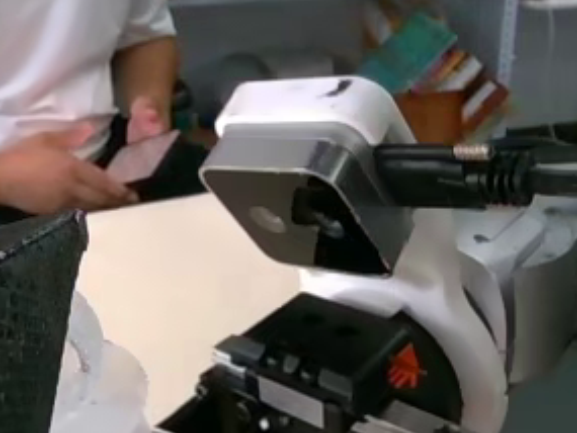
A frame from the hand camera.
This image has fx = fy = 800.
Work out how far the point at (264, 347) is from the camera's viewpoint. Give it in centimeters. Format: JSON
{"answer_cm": 19.4}

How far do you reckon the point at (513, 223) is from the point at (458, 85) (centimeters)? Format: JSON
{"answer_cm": 129.9}

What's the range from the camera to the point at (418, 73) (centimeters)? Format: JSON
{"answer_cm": 146.6}

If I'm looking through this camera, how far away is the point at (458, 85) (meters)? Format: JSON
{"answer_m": 1.482}

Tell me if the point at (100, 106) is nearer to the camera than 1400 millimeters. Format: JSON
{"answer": true}

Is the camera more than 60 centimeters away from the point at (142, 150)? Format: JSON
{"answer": true}

